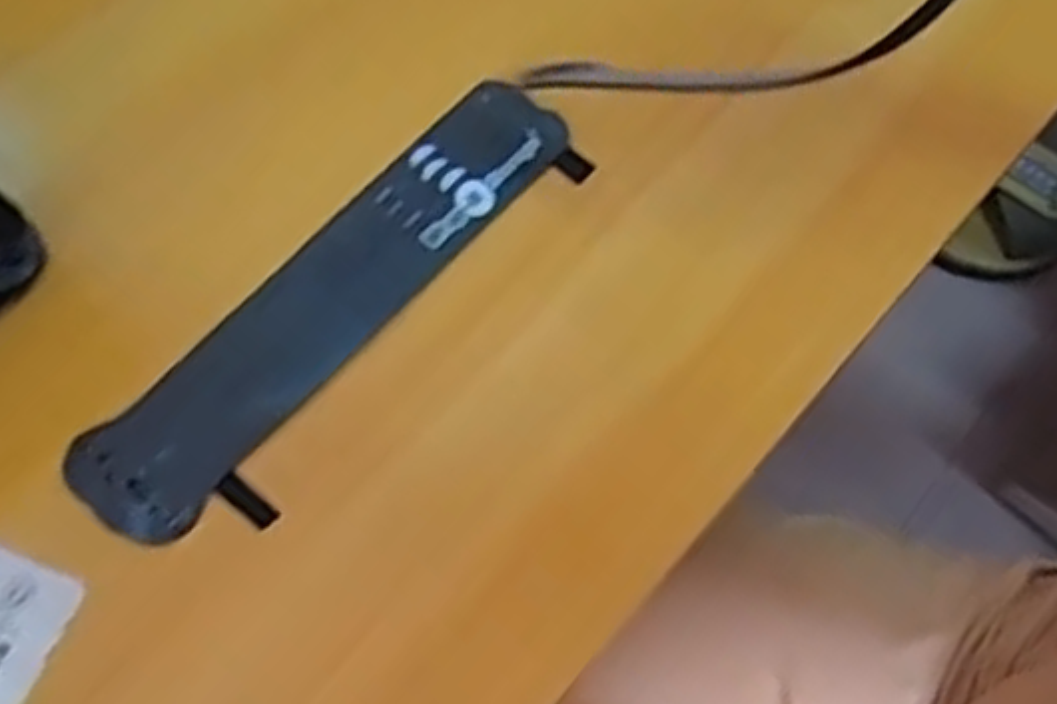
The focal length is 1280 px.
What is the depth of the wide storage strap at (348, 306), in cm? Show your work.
Edge pixels: (95, 518), (553, 112)
True size: about 20.8 cm
Size in pixels = sqrt((553 - 95)^2 + (518 - 112)^2) = 612 px
Distance from the camera = focal length * true size / size in pixels = 1280 * 20.8 / 612 = 43.5 cm
